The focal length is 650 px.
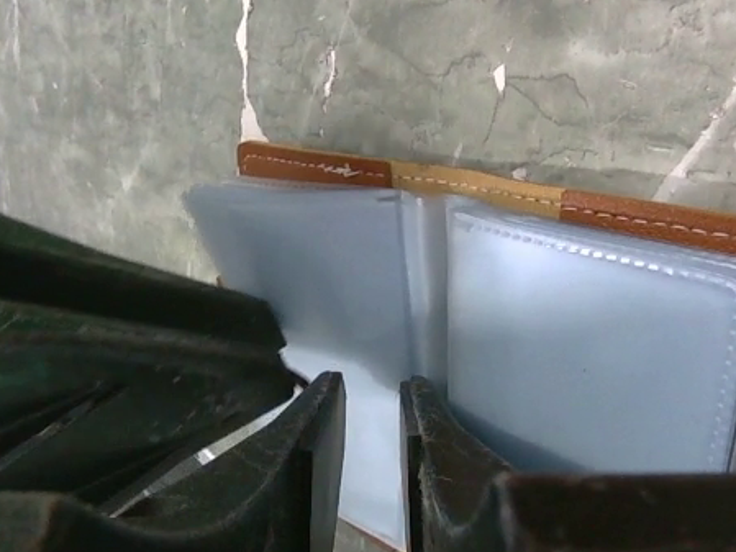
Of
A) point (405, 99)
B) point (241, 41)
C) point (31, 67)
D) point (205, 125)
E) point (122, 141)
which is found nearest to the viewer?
point (405, 99)

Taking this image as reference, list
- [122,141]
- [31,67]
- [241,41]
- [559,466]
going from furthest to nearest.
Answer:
[31,67]
[122,141]
[241,41]
[559,466]

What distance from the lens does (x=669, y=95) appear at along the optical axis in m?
0.096

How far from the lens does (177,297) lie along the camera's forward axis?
0.151m

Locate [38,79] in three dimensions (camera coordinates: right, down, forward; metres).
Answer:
(-0.149, -0.089, 0.302)

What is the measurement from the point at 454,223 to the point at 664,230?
4.0 centimetres

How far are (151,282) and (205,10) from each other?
0.084m

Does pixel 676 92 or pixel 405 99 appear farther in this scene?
pixel 405 99

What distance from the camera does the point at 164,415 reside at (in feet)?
0.429

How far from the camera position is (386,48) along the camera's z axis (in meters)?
0.137

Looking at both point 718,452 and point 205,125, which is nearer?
point 718,452

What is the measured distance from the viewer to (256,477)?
0.287ft

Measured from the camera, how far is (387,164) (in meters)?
0.142

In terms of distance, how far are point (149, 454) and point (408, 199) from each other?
7.6 centimetres

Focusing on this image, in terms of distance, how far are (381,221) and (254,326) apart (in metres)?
0.044

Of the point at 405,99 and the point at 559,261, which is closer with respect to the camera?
the point at 559,261

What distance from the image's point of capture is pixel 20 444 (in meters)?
0.122

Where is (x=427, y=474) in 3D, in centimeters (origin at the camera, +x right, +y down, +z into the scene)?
(0.8, 2.7, 8.7)

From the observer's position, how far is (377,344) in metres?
0.148

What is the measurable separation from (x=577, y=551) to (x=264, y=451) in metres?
0.073

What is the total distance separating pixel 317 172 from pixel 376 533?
0.098m

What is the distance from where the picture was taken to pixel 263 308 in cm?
16.3

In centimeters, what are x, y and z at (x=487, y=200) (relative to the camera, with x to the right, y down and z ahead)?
(2.3, -1.4, 12.4)
